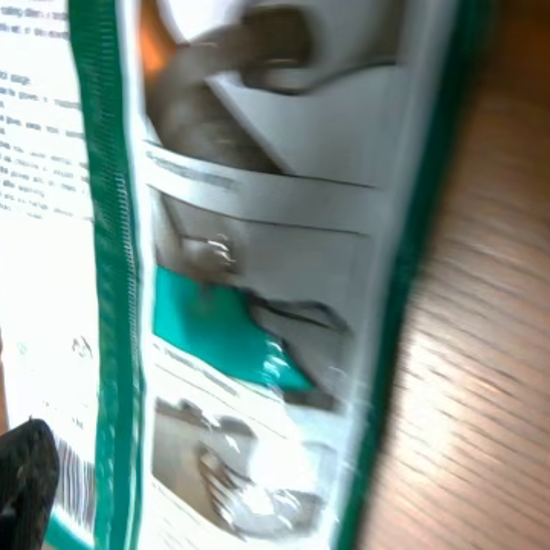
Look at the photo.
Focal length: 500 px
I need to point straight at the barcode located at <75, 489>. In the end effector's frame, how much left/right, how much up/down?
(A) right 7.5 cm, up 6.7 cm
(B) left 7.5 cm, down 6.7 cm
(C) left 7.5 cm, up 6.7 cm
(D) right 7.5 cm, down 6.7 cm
(B) left 7.5 cm, down 6.7 cm
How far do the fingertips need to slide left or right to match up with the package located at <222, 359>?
left 1.6 cm
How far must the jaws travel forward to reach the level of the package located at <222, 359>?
2.4 cm
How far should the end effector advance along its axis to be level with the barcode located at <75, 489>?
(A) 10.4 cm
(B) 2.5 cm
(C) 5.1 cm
(C) 5.1 cm
